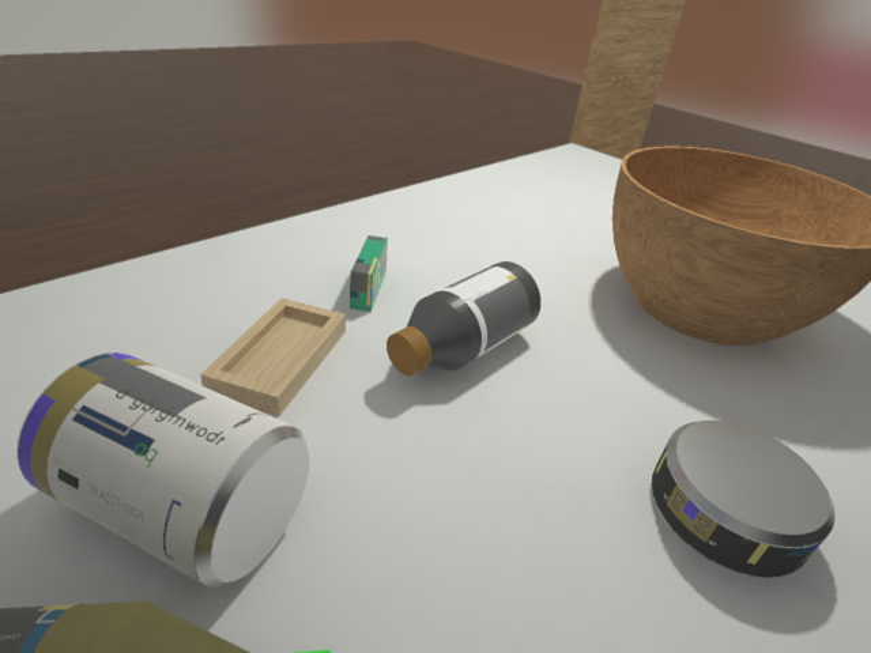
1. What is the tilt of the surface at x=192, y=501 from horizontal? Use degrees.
Approximately 44°.
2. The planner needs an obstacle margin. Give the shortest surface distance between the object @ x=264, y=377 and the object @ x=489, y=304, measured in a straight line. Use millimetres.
Approximately 47 mm.
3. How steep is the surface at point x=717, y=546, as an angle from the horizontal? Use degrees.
Approximately 90°.
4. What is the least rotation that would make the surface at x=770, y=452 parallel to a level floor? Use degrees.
Approximately 0°.
